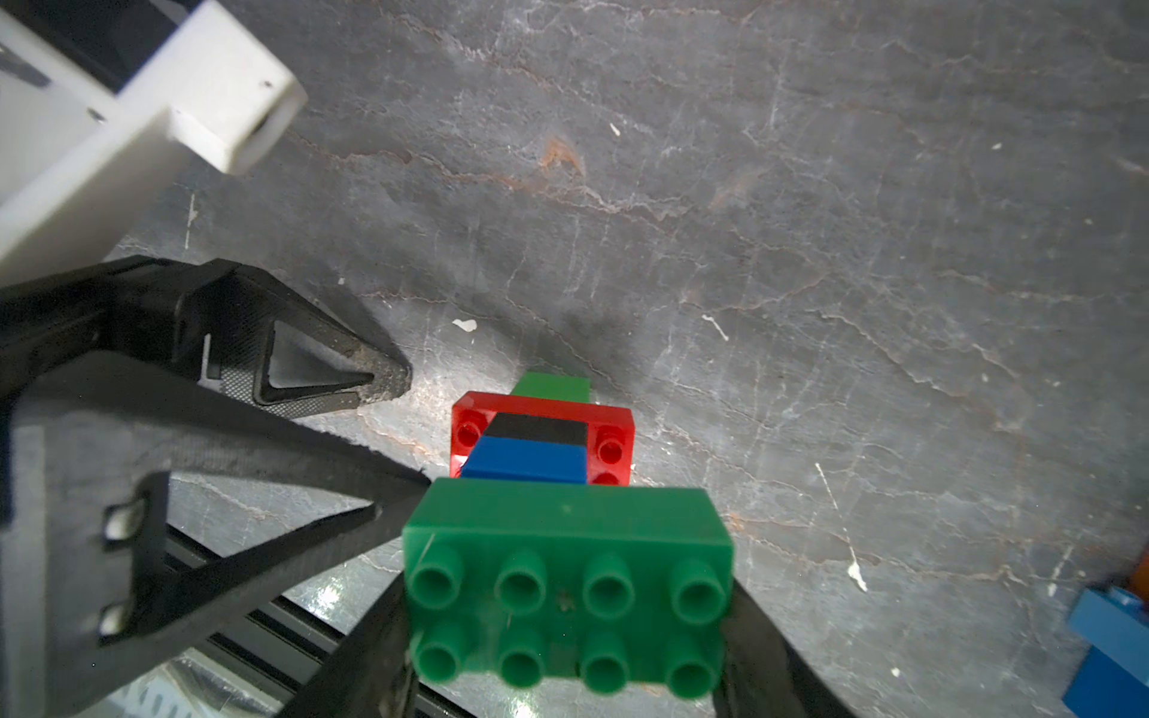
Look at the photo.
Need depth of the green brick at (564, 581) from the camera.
7.7 cm

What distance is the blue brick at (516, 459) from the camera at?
10.6 cm

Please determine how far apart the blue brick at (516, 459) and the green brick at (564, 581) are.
3.5 cm

